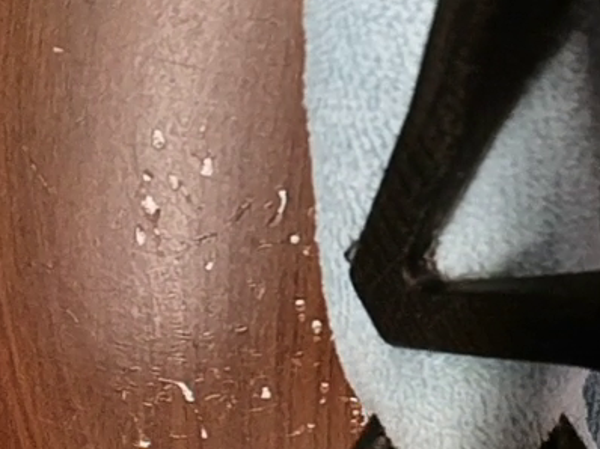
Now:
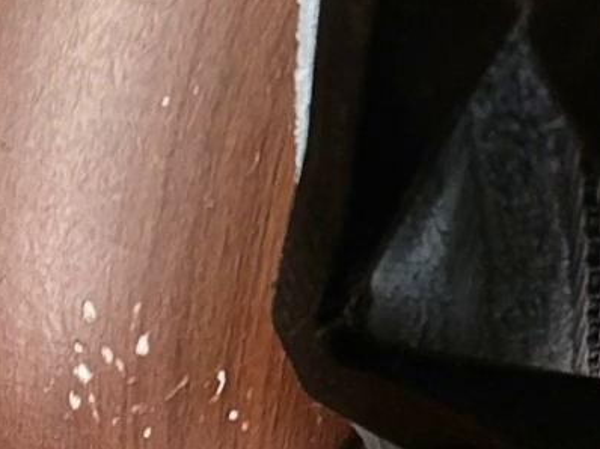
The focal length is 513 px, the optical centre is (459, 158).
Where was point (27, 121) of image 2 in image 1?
out of view
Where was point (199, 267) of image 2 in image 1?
[263, 80]
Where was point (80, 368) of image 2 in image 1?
[147, 200]
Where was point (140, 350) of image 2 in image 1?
[205, 172]
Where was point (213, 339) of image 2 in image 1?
[275, 153]
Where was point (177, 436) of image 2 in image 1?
[237, 268]
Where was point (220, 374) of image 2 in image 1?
[282, 192]
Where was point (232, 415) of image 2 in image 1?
[294, 240]
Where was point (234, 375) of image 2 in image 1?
[295, 193]
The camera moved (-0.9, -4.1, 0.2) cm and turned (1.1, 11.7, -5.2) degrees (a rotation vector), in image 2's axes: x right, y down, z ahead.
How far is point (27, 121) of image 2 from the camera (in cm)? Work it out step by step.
Same point in image 1: out of view, so can't triangulate
Depth by eye ≈ 7.5 cm
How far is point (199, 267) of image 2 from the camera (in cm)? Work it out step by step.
Same point in image 1: (263, 80)
Lens distortion: too large to triangulate
Depth by eye ≈ 9.1 cm
